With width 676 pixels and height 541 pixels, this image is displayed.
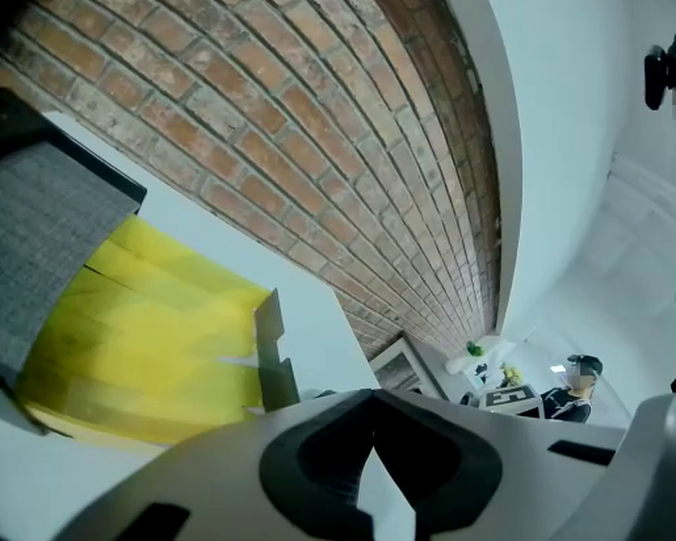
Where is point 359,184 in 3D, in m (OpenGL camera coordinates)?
(0.045, 0.203, -0.452)

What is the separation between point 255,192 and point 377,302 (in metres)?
0.556

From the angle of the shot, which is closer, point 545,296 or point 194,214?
point 194,214

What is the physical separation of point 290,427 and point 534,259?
1.334 meters

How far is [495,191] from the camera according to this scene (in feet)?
1.936

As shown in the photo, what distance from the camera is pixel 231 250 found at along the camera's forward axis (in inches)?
13.68

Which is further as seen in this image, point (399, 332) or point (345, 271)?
point (399, 332)

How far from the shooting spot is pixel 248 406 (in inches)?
6.29

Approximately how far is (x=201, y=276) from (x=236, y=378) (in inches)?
4.91

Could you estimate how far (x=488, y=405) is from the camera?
5.20 inches

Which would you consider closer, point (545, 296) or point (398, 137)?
point (398, 137)

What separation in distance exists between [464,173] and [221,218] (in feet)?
2.172

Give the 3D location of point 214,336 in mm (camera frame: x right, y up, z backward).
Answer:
(-134, -67, -192)

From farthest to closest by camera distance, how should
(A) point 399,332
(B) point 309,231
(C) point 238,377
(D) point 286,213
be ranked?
(A) point 399,332, (B) point 309,231, (D) point 286,213, (C) point 238,377

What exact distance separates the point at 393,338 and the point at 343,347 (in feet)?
2.267

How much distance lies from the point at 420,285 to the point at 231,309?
72.6cm

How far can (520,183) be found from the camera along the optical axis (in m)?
0.427

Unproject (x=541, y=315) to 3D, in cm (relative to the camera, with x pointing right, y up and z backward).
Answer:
(276.6, -55.3, -182.6)

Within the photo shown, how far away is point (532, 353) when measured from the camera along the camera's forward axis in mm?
2467

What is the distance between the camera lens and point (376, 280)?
0.667 metres

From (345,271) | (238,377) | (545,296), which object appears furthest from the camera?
(545,296)

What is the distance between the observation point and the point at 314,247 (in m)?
0.513

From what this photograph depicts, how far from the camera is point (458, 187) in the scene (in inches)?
21.21
